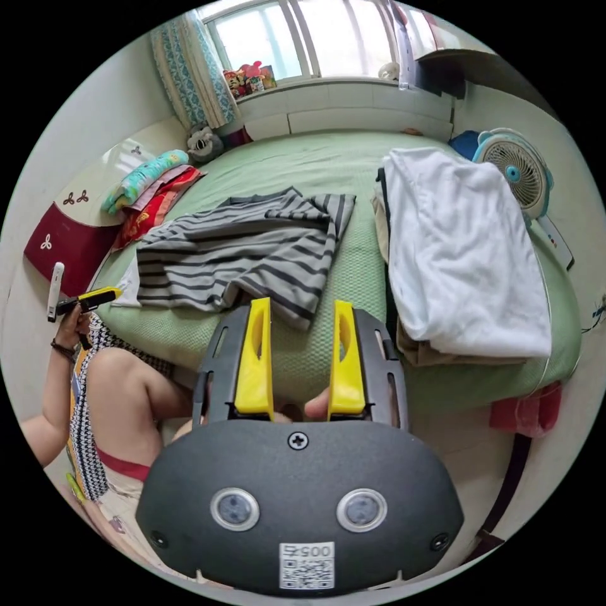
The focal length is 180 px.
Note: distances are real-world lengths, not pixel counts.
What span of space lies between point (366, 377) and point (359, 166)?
0.662 meters

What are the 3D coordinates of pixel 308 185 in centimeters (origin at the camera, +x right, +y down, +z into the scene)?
(1.0, -34.7, 44.4)

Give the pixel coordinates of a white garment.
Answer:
[461, 246]

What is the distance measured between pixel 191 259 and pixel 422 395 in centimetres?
53.5

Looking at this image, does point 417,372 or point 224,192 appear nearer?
point 417,372

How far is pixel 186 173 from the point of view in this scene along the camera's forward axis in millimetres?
731

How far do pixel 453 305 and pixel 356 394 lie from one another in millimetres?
106

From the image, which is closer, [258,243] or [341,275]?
[341,275]

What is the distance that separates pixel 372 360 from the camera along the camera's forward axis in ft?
0.248

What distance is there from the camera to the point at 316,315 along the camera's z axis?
0.257 meters

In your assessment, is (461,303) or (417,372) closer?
(461,303)

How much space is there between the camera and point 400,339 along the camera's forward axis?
175 mm

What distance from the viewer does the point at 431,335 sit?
10.8 cm

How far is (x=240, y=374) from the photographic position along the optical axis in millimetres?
70

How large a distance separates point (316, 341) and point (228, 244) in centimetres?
29.3

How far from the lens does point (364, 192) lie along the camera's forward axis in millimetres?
384

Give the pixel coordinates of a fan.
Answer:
(514, 170)

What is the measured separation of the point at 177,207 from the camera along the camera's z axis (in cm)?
64.1

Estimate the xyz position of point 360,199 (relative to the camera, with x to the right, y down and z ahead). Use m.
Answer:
(0.132, -0.257, 0.373)
